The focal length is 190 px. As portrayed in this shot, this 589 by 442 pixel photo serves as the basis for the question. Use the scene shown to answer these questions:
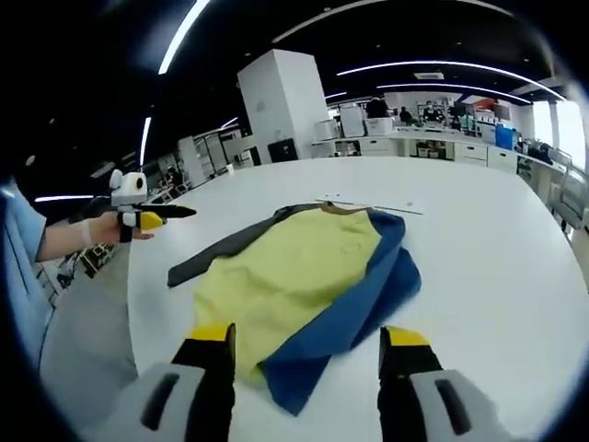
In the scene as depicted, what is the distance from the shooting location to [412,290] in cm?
20.5

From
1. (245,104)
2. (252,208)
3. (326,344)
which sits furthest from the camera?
(245,104)

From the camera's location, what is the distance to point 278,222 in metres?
0.457

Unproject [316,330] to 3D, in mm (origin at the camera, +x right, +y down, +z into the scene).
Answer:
(10, 81, 152)

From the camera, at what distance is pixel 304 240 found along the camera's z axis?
335mm

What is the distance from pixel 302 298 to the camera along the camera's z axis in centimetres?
22.2

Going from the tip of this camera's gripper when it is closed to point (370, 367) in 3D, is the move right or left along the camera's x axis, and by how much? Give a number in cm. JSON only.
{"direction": "right", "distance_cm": 5.4}

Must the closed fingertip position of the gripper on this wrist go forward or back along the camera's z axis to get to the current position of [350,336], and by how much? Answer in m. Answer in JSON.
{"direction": "forward", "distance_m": 0.038}

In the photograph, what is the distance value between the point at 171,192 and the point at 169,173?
2.074 ft

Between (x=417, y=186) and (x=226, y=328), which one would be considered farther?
(x=417, y=186)

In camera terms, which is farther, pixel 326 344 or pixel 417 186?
pixel 417 186

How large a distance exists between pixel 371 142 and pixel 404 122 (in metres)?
3.960

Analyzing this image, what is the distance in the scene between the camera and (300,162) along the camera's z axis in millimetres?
1118

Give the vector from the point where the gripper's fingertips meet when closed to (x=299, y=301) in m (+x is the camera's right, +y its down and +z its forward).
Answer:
(-0.017, 0.023, 0.092)

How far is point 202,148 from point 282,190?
20.092 ft

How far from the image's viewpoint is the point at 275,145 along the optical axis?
8.773ft

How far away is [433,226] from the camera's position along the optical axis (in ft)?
1.021

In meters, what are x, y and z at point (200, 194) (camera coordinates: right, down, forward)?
(-0.691, -0.270, 1.136)

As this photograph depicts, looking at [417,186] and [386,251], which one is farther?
[417,186]

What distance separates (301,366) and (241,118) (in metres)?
4.195

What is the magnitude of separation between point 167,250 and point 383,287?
61.4 centimetres

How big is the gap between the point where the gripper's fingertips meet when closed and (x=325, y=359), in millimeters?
70

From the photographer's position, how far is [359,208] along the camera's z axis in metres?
0.396

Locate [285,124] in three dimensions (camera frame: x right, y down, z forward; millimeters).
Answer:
(-289, -1724, 2662)

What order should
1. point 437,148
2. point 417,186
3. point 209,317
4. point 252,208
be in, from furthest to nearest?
1. point 437,148
2. point 252,208
3. point 417,186
4. point 209,317

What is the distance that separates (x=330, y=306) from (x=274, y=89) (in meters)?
3.300

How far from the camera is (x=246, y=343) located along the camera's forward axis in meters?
0.190
